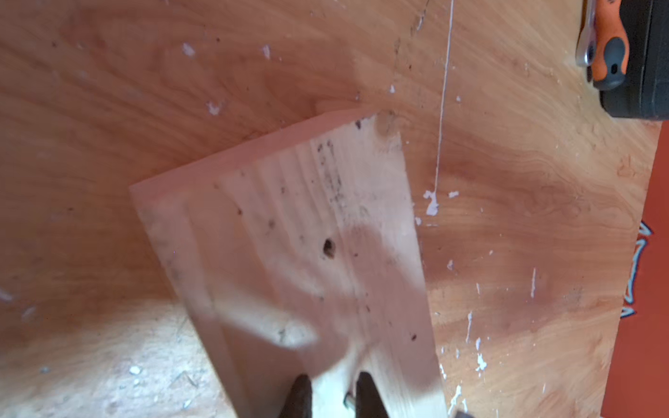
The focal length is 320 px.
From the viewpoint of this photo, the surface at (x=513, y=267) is 26.7cm away.
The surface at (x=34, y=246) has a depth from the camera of 8.5cm.
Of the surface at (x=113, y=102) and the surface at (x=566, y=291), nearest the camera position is the surface at (x=113, y=102).
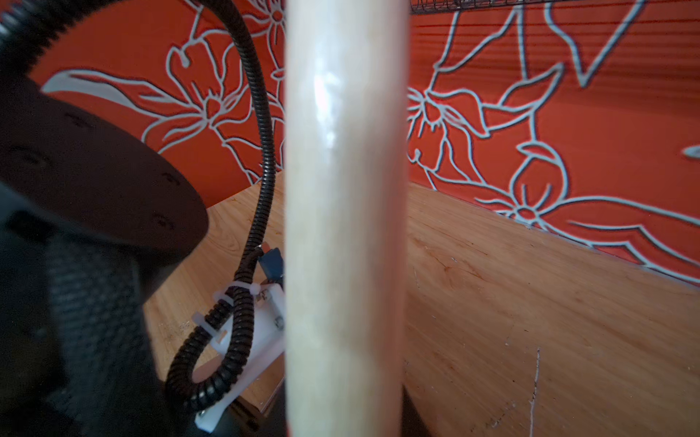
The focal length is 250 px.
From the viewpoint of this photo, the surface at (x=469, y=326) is 27.7cm away.
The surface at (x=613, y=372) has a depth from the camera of 23.4cm.
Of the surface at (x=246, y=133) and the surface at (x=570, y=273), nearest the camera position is the surface at (x=570, y=273).
